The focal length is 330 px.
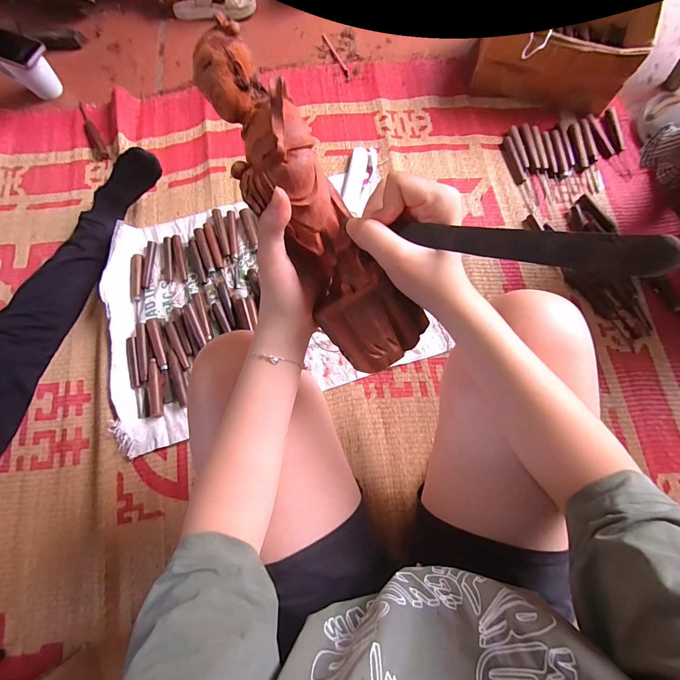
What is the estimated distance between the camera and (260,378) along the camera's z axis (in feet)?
0.92

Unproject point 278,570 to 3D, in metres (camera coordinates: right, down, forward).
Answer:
(-0.062, 0.231, 0.333)

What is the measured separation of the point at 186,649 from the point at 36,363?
68.9 cm

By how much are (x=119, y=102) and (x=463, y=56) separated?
865 mm

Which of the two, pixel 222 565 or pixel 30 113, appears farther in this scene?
pixel 30 113

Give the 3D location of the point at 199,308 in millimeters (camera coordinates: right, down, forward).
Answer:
(-291, -66, 688)

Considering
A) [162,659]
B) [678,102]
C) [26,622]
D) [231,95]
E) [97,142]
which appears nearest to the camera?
[162,659]

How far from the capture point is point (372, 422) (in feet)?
2.11

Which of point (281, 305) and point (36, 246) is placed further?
point (36, 246)

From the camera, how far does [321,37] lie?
89.3 centimetres

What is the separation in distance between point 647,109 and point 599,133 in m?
0.10

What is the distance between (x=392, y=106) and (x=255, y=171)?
2.523ft

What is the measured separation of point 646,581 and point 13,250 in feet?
3.76

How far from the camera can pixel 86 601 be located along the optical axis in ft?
1.89

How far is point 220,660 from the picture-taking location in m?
0.20

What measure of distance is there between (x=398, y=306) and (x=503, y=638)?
25.1cm

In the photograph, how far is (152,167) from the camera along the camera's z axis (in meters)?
0.68

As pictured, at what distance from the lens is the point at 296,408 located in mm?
350

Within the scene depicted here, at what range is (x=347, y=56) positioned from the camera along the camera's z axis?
866mm

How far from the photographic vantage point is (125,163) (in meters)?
0.66

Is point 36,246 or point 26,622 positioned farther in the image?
point 36,246

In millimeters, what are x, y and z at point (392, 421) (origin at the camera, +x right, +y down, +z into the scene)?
(103, 159, 645)

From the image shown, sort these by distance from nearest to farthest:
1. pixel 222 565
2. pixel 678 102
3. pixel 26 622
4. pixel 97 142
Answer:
1. pixel 222 565
2. pixel 26 622
3. pixel 678 102
4. pixel 97 142
